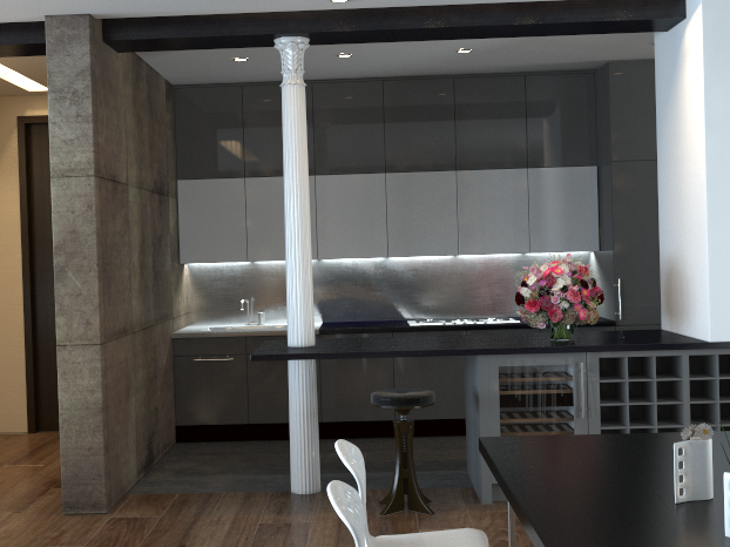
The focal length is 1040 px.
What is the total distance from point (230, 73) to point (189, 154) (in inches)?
34.1

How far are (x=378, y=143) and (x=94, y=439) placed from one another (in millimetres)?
3796

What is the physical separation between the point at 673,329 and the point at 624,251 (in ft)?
5.32

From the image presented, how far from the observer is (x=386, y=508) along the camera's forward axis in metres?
6.05

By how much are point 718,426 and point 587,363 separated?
33.7 inches

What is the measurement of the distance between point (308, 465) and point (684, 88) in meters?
3.32

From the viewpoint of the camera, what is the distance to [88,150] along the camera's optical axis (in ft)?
20.2

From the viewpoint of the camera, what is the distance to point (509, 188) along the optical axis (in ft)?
29.0

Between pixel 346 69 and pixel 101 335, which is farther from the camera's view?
pixel 346 69

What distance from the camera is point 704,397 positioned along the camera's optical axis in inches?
252

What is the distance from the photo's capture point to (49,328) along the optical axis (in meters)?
9.20

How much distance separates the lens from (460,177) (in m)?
8.84

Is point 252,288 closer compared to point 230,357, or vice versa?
point 230,357

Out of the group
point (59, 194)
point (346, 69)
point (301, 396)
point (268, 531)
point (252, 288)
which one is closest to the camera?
point (268, 531)

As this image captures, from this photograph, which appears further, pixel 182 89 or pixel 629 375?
pixel 182 89

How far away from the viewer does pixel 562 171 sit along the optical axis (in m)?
8.84

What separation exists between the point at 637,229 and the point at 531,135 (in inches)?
47.1

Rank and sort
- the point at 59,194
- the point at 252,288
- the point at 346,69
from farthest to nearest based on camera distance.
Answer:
the point at 252,288
the point at 346,69
the point at 59,194

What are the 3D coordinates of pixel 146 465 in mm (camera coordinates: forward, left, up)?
(7335, 1554, -1362)

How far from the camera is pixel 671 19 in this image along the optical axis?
6.46 m

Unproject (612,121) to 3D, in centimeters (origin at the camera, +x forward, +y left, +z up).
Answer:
(842, -198, 122)

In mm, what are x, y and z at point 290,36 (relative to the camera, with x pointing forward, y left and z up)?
(6519, 469, 1486)

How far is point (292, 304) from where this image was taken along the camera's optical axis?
660 centimetres
